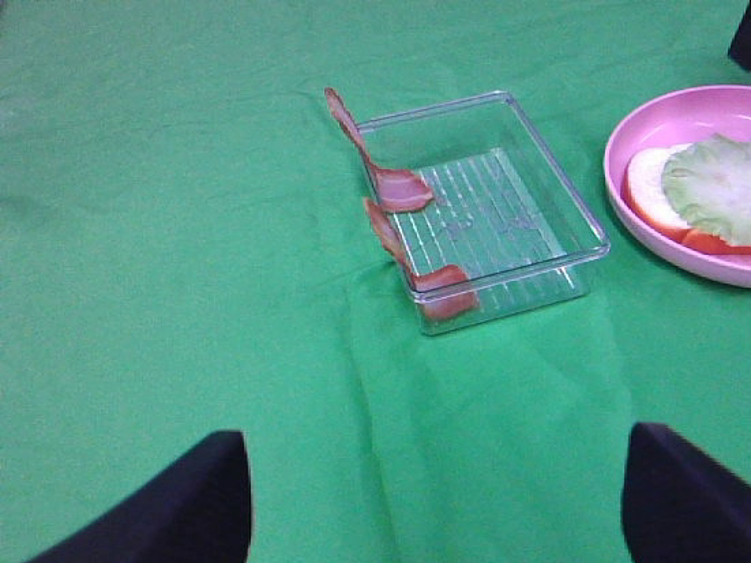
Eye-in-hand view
The TCP must translate sideways to align with the bacon tray near (545, 205), by 9.1 cm to the right.
Ignoring sideways offset, the bacon tray near (545, 205) is ahead of the fingertips along the approach axis by 40.3 cm.
